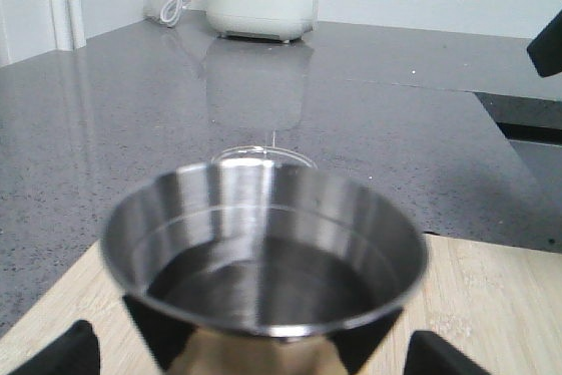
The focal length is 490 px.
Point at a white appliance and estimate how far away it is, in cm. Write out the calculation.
Position in the image: (283, 20)
Opposite edges: (208, 21), (315, 21)
Size in pixels = 315 - 208 = 107 px
True size ~ 20.0 cm
Distance = focal length * true size / size in pixels = 490 * 20.0 / 107 = 91.6 cm
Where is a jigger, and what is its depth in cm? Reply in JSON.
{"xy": [265, 273], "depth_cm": 14.7}
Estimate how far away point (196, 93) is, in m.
0.608
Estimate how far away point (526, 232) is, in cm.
35.2
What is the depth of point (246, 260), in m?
0.147
